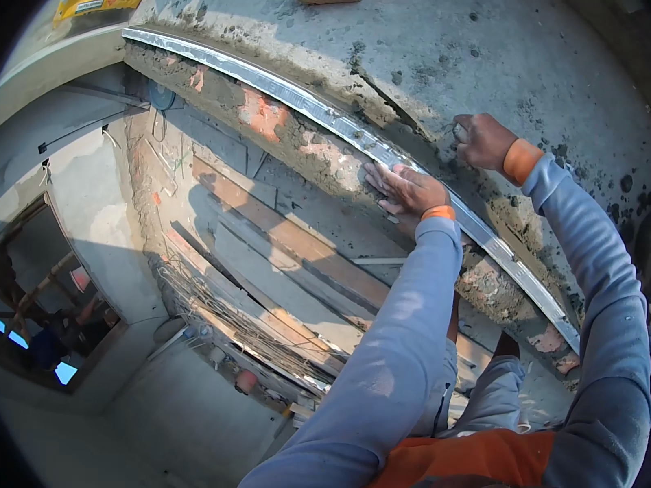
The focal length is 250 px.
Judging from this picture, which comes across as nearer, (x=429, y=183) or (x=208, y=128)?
(x=429, y=183)

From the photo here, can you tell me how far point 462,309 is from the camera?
1025mm

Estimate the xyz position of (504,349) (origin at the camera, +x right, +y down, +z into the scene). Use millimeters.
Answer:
(646, 390, 679)

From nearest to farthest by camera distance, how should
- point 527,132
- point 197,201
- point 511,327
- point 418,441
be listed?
point 527,132, point 418,441, point 511,327, point 197,201

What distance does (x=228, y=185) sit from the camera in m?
1.190

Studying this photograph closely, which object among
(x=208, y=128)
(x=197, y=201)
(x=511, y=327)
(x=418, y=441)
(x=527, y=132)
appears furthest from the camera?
(x=197, y=201)

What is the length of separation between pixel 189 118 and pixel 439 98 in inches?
48.85

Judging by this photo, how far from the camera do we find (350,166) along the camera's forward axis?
1.517ft

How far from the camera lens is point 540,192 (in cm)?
21.5

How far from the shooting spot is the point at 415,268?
0.300 m

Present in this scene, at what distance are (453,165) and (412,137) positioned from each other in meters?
0.096

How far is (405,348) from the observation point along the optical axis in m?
0.233

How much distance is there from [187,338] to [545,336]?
204.02 inches

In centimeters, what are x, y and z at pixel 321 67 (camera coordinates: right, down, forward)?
(-1.7, -37.3, 43.6)

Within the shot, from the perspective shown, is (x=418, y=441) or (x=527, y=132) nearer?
(x=527, y=132)

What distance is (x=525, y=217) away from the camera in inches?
15.73

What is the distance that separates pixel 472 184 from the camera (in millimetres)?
424

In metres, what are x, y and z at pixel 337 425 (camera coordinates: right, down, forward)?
(0.007, 0.158, 0.176)

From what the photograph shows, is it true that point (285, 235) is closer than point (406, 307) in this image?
No

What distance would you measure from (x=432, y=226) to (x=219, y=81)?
0.554 m

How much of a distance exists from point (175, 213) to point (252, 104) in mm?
1770

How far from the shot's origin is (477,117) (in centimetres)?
26.2

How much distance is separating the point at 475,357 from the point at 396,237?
112.9 centimetres
